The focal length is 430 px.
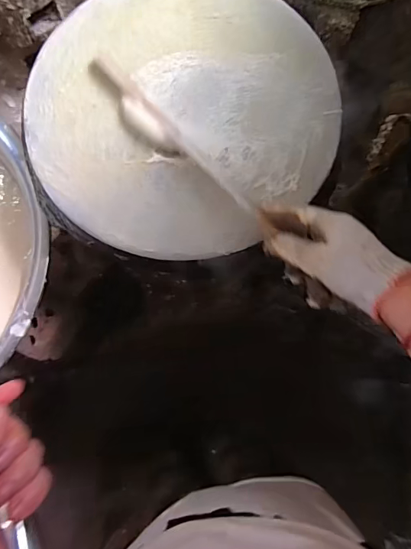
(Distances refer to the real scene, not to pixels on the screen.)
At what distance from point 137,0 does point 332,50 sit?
1.344 feet

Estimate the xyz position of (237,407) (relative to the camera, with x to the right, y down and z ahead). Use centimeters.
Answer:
(6.6, 27.8, 93.3)

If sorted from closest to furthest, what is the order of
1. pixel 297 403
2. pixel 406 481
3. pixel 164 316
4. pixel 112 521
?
pixel 112 521, pixel 164 316, pixel 406 481, pixel 297 403

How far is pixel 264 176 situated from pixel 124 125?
174 mm

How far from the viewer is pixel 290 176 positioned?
1.608 ft

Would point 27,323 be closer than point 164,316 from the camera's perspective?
Yes

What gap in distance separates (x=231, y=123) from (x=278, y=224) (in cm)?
14.4

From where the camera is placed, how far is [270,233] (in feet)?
1.425

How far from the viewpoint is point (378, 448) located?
135.7 centimetres

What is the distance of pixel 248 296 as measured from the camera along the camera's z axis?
37.58 inches

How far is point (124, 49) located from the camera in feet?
1.623

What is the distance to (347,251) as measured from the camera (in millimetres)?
379

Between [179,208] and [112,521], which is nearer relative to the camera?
[179,208]

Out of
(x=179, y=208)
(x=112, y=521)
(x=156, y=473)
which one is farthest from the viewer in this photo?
(x=156, y=473)

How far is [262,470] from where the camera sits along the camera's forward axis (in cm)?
89.9

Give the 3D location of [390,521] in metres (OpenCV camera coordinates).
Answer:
(0.519, 0.693, 1.300)

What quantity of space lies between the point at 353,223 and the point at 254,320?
23.07 inches

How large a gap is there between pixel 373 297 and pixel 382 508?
3.969 ft

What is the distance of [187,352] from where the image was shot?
94.0cm

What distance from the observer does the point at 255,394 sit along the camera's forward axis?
944mm

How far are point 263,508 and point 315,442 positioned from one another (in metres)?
1.146

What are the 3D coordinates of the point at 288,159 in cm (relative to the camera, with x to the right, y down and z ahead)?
(9.5, -13.5, 49.1)

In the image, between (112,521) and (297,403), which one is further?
(297,403)
